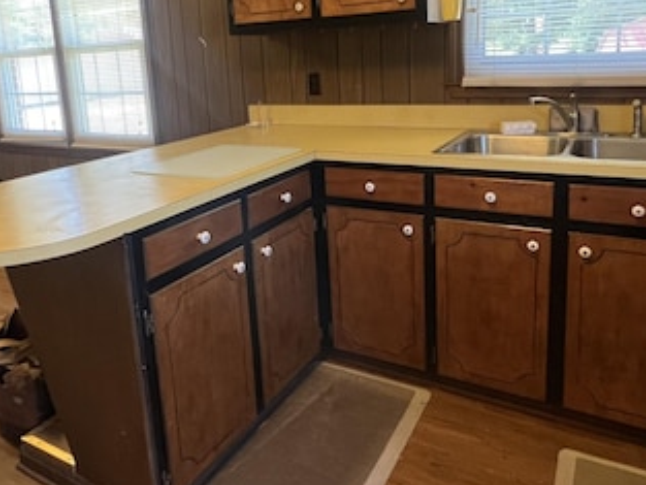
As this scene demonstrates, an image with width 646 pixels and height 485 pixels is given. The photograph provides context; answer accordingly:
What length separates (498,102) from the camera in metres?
2.19

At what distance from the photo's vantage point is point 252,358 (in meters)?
1.83

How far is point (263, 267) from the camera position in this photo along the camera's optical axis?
180 centimetres

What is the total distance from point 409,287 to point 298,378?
583mm

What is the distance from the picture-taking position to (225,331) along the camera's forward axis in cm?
167

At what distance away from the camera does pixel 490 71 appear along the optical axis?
221 centimetres

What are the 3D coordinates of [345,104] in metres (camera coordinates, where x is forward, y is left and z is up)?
(2.53, -0.11, 0.70)

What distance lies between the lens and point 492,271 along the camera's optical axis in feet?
5.99

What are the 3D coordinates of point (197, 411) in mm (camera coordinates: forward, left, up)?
(1614, 365, -463)

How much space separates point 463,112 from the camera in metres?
2.26

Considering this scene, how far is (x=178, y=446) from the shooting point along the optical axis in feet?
5.16

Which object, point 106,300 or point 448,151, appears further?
point 448,151

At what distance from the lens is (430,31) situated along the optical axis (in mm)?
2226

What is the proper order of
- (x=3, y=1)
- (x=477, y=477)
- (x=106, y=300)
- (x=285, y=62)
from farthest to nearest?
(x=3, y=1) > (x=285, y=62) > (x=477, y=477) > (x=106, y=300)

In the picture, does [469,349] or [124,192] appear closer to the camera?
[124,192]

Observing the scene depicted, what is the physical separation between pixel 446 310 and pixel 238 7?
1569mm

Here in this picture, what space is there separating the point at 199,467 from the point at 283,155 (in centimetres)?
99

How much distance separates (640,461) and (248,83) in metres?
2.30

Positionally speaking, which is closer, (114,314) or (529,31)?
(114,314)

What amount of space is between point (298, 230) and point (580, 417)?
3.74 ft

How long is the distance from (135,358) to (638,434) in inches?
62.3

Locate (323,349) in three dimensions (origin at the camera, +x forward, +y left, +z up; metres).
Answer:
(2.29, 0.00, -0.42)

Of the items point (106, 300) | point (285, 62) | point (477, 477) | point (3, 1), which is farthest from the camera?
point (3, 1)
